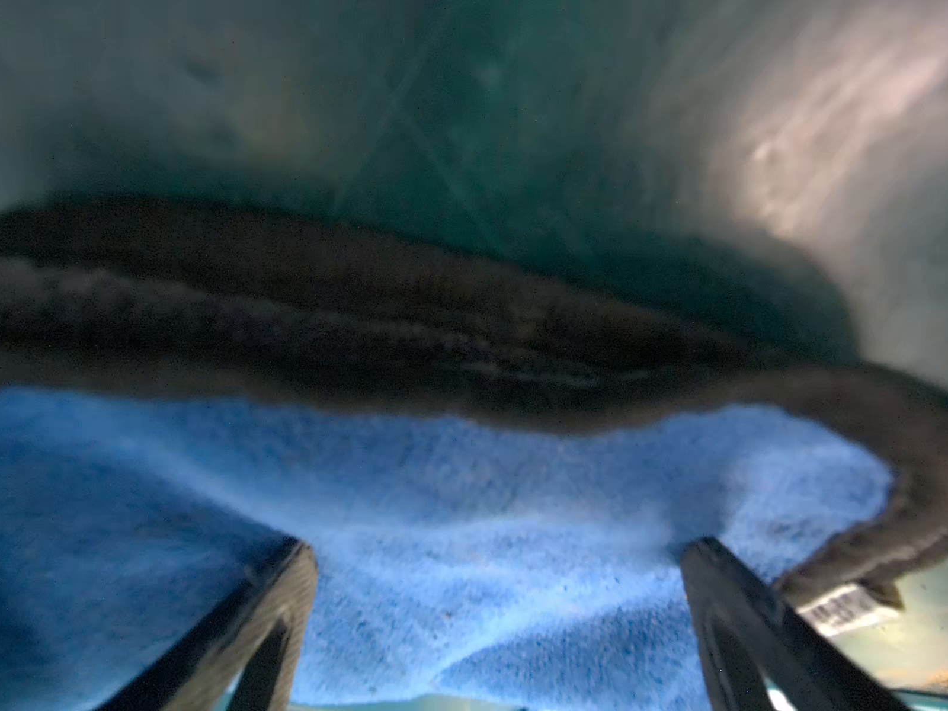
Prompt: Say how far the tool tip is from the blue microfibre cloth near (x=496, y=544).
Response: 0.5 in.

